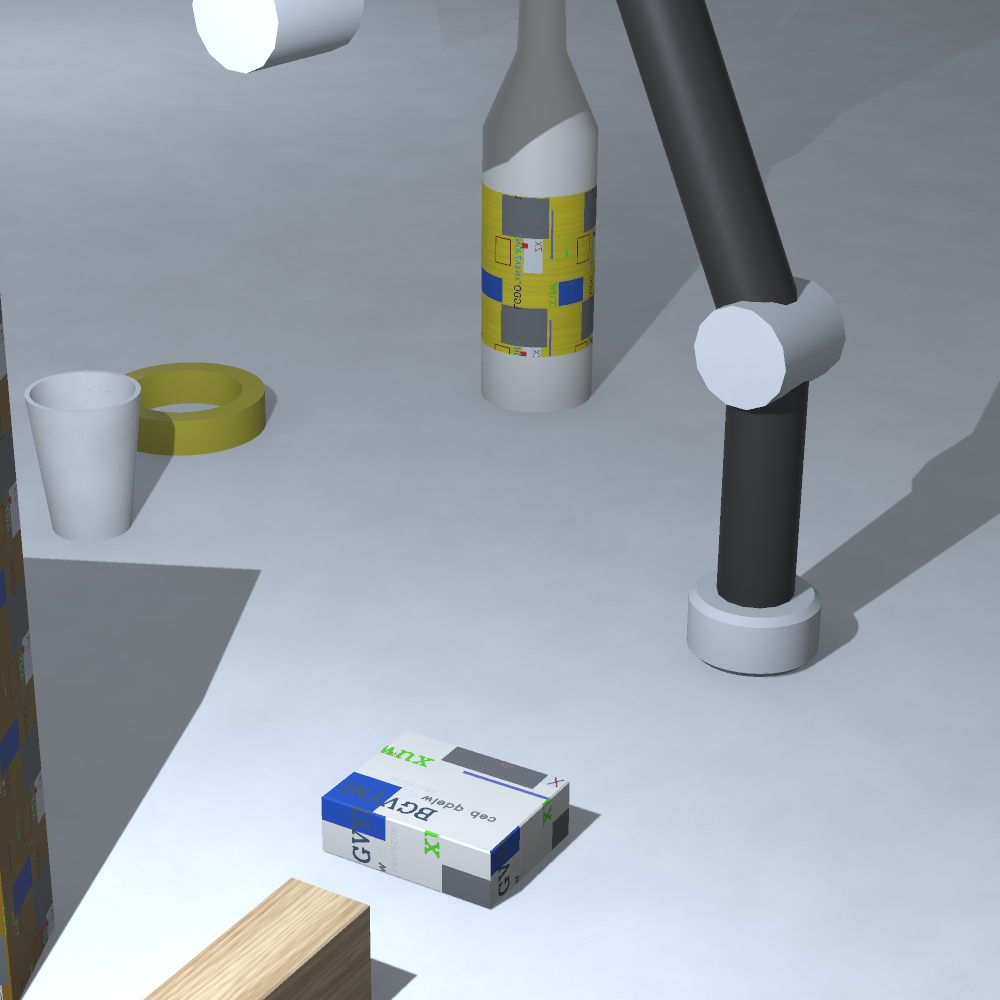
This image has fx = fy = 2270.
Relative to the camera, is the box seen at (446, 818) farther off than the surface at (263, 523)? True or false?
false

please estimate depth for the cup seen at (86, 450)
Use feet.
The distance from the camera to the cup seen at (86, 450) comes out to 4.3 feet.

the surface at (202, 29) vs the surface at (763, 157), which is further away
Of the surface at (202, 29) and the surface at (763, 157), the more distant from the viewpoint is the surface at (763, 157).

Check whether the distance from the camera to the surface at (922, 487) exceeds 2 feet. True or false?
true

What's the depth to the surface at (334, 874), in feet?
Looking through the camera, the surface at (334, 874) is about 3.4 feet away.

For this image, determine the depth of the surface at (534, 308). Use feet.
The surface at (534, 308) has a depth from the camera of 4.9 feet.

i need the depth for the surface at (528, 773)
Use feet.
In this image, the depth of the surface at (528, 773) is roughly 3.4 feet.

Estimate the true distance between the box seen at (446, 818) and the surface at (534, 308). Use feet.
As the crow flies, the box seen at (446, 818) to the surface at (534, 308) is 1.8 feet.

